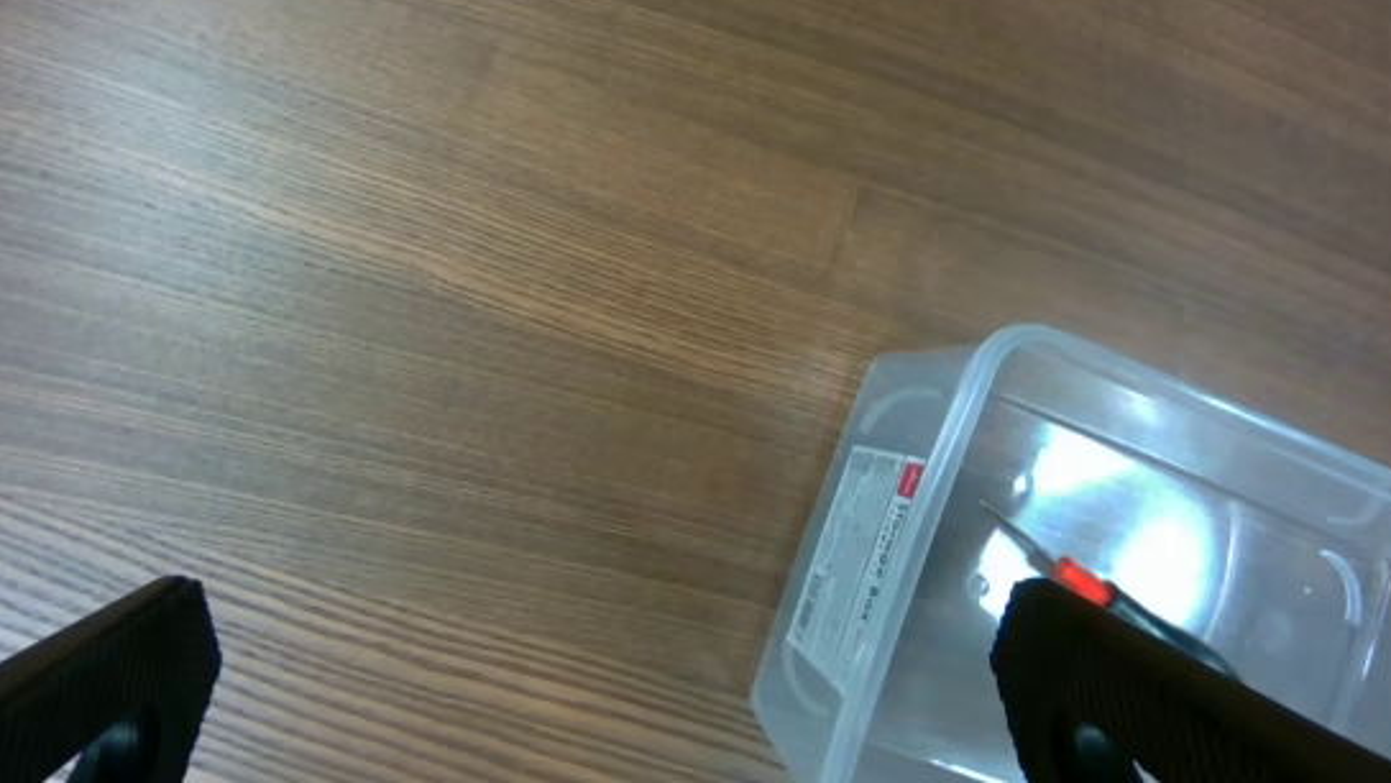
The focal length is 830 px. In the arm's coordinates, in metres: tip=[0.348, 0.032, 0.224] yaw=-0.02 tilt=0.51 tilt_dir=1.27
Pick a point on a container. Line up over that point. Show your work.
Container: at (1243, 525)
Where the gripper would land: (517, 430)
Error right in the image ≈ 0.333 m
Error up in the image ≈ -0.047 m
Image right, in the arm's axes = (cos(yaw), sin(yaw)) = (cos(-0.02), sin(-0.02)) = (1.000, -0.020)
Image up, in the arm's axes = (-sin(yaw), cos(yaw)) = (0.020, 1.000)
Move = error right · image right + error up · image up = 0.333 · (1.000, -0.020) + (-0.047) · (0.020, 1.000) = (0.332, -0.054) m
Goal = tip + move = (0.348, 0.032) + (0.332, -0.054) = (0.680, -0.022) m
Length of the move = √(0.332² + (-0.054)²) = 0.336 m
Lined up before the move (within 0.02 m)? 0.336 ≥ 0.02, so no
